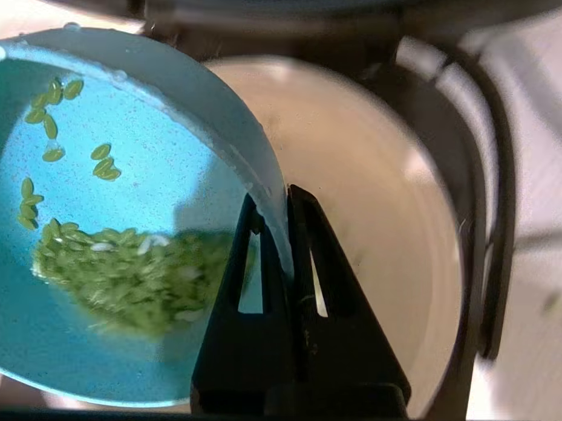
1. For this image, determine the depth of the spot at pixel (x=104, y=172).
151 mm
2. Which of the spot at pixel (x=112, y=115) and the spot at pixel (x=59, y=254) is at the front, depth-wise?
The spot at pixel (x=112, y=115)
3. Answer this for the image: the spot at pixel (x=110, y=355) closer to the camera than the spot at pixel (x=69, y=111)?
No
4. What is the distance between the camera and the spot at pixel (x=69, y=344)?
157 mm
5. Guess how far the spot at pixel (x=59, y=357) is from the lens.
153 mm
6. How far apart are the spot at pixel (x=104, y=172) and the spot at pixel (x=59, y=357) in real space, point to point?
80 mm
